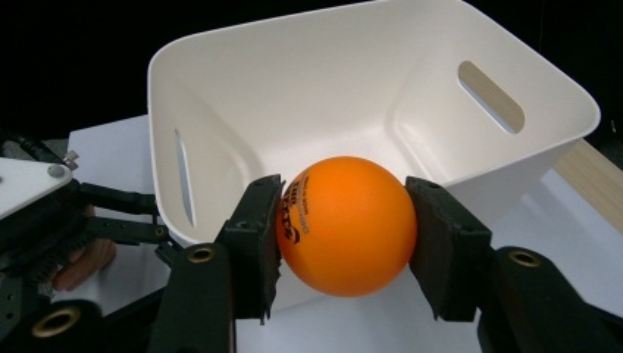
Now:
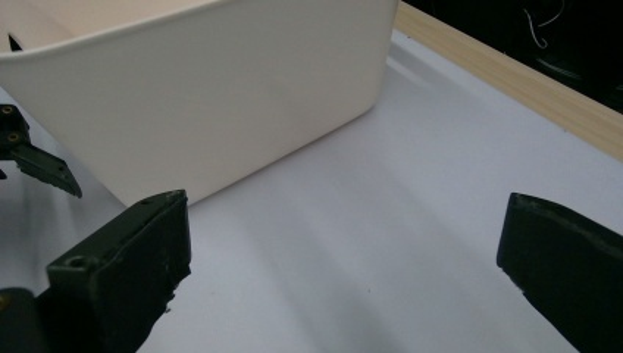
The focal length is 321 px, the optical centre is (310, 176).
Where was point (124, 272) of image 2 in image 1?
on the gripper
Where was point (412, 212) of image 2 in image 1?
out of view
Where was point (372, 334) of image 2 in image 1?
out of view
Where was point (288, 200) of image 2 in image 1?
[379, 321]
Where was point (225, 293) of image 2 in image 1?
out of view
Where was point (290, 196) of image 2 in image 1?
[381, 316]
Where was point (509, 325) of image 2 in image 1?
out of view
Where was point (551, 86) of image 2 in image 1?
out of view
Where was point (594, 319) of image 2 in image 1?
on the gripper
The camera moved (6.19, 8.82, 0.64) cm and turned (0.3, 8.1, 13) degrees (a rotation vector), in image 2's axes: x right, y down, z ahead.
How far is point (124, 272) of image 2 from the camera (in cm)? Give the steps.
Same point in image 1: it moves with the camera, so can't triangulate
Depth ≈ 6.2 cm
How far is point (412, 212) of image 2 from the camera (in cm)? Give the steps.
Same point in image 1: out of view, so can't triangulate
Depth ≈ 24.8 cm
